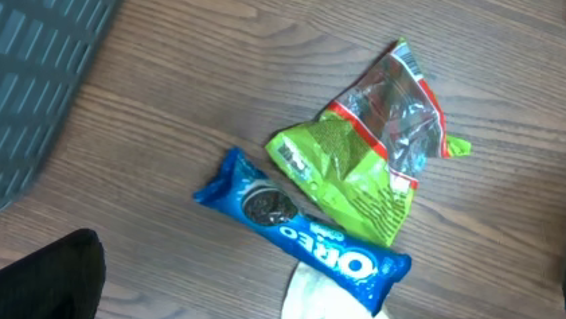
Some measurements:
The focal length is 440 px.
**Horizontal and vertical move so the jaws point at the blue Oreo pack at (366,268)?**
3.4 cm right, 22.2 cm down

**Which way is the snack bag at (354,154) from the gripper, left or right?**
right

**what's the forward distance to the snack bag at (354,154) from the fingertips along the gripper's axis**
around 25.3 cm

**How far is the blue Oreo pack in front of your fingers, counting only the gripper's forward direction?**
around 20.3 cm

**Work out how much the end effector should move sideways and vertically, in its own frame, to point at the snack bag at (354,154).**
2.4 cm right, 13.8 cm down

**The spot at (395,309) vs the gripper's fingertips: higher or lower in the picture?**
lower

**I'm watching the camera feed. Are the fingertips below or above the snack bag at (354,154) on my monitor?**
below

